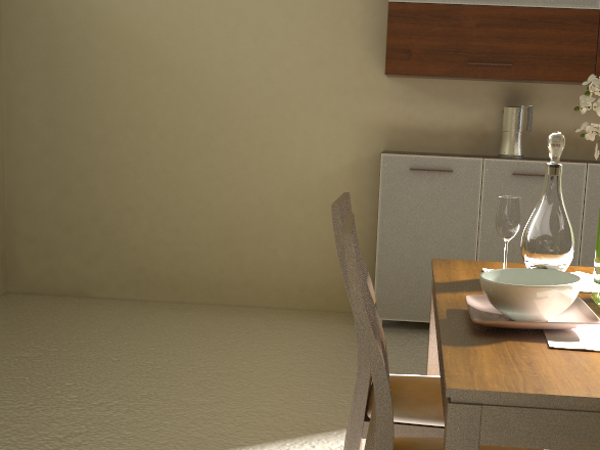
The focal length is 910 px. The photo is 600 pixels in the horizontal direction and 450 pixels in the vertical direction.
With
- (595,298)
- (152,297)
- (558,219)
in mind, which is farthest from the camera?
(152,297)

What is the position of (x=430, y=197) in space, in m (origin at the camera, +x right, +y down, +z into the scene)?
(0.75, -0.15, 5.14)

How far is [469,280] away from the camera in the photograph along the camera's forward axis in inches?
101

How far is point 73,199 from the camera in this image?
5.77 m

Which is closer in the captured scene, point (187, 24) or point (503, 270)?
point (503, 270)

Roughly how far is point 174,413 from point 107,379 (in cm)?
56

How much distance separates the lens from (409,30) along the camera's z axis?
16.6 feet

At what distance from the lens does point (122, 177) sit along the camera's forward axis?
18.7 ft

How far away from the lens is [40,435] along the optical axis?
3.44 metres

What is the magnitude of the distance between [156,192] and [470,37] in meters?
2.13

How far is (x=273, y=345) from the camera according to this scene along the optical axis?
4.83 metres

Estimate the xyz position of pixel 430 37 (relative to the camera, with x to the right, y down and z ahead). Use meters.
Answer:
(0.73, -1.04, 5.03)

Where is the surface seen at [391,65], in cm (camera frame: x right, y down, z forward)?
(52, -89, 508)

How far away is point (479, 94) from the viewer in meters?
5.37

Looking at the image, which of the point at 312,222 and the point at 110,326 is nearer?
the point at 110,326

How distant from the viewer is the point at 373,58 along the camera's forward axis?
5424 mm

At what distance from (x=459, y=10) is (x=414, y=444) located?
11.1 ft

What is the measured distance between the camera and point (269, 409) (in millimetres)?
3795

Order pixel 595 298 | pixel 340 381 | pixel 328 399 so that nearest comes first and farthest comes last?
pixel 595 298
pixel 328 399
pixel 340 381

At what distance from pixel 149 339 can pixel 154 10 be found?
6.61 feet

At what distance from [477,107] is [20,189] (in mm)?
2876

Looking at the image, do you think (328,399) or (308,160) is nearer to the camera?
(328,399)

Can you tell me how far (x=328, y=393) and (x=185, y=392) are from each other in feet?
2.07
